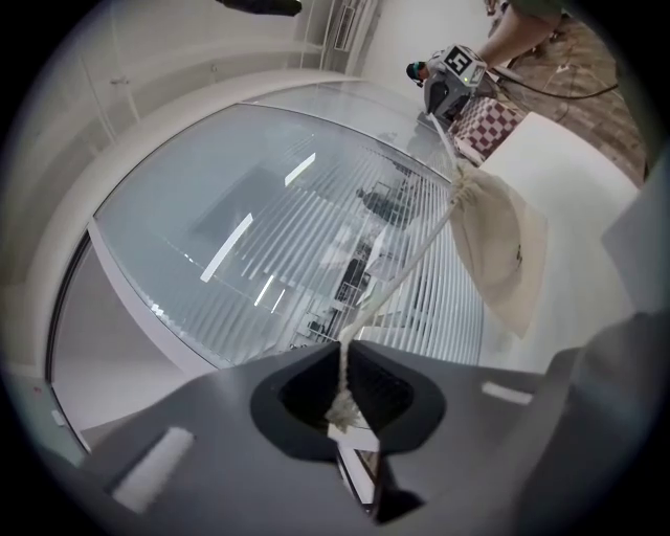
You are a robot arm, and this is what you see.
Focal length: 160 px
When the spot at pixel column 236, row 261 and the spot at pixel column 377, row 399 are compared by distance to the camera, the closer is the spot at pixel column 377, row 399.
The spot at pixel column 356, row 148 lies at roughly 615 mm from the camera.
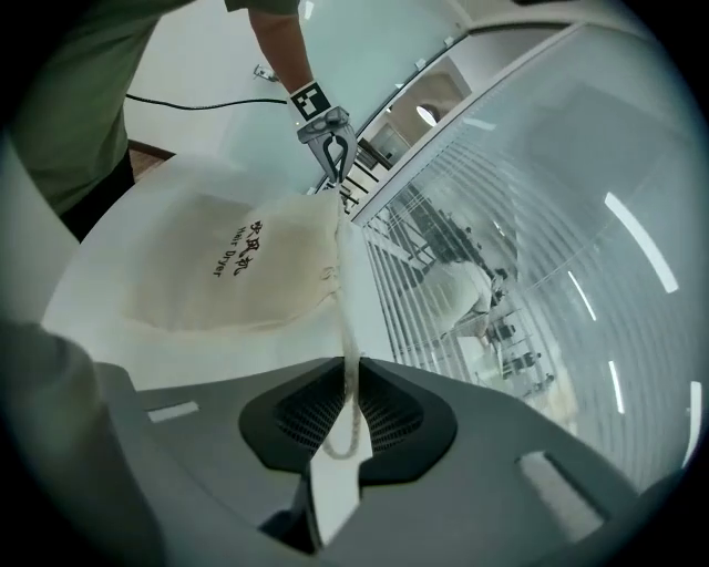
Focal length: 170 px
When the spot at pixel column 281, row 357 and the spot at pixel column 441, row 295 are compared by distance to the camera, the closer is the spot at pixel column 281, row 357.
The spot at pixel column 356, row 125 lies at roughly 1008 mm from the camera.
